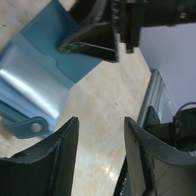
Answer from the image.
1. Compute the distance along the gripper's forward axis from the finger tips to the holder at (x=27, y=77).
2.7 inches forward.
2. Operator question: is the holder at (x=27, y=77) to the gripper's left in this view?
Yes.
